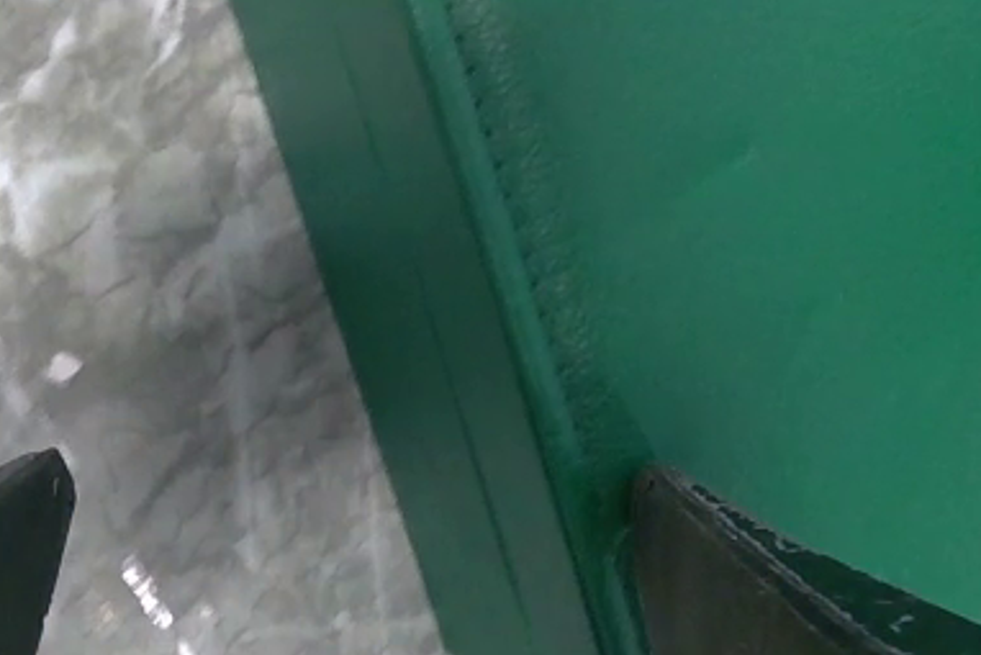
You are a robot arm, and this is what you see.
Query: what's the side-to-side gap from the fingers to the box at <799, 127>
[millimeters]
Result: Looks like 68 mm to the right.
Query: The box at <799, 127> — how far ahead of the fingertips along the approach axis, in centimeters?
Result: That'd be 4.3 cm.
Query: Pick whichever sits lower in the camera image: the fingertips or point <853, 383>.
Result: In the camera image, the fingertips appear lower than point <853, 383>.
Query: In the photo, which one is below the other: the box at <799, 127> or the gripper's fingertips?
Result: In the photo, the gripper's fingertips are below the box at <799, 127>.
